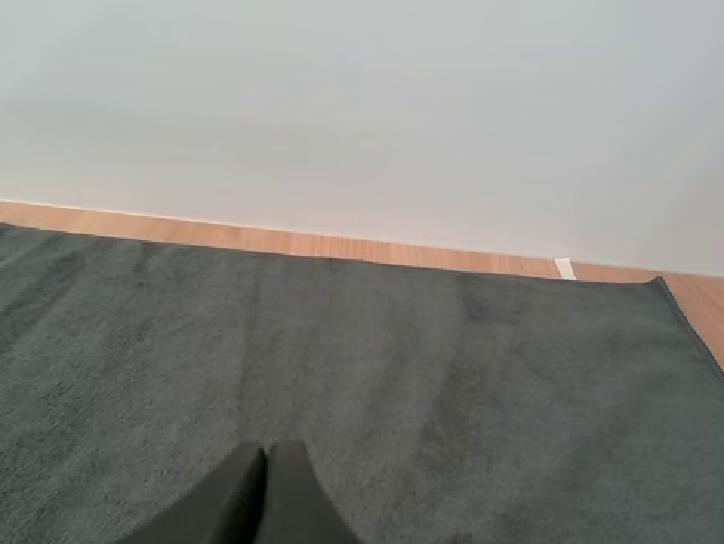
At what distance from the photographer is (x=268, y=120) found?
17.31 inches

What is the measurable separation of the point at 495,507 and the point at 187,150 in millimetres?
346

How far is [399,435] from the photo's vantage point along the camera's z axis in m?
0.299

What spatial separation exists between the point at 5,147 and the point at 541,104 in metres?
0.424

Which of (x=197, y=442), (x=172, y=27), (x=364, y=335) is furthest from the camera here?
(x=172, y=27)

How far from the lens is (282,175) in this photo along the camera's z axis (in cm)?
46.2

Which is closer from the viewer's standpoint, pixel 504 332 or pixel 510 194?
pixel 504 332

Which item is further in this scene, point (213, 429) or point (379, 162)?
point (379, 162)

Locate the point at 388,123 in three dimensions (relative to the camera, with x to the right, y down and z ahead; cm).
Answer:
(1.9, -11.0, 43.6)

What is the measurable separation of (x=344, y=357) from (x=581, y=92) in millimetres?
253

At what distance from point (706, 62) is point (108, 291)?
43.4 centimetres

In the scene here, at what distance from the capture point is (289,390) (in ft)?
1.044

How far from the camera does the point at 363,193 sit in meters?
0.466

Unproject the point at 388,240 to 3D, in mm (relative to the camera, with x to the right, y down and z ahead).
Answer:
(22, -26, 486)

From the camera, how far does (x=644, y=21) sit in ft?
1.287

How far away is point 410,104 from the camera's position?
42.7 centimetres

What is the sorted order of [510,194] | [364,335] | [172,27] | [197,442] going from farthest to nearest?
[510,194] → [172,27] → [364,335] → [197,442]

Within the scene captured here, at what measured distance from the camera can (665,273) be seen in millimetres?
484

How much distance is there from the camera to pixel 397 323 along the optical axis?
38.6 cm

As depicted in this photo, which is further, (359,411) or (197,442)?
(359,411)

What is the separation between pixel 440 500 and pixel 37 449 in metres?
0.195

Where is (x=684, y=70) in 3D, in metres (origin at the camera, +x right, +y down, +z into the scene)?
(0.219, -0.137, 0.406)

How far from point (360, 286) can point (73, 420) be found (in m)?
0.211
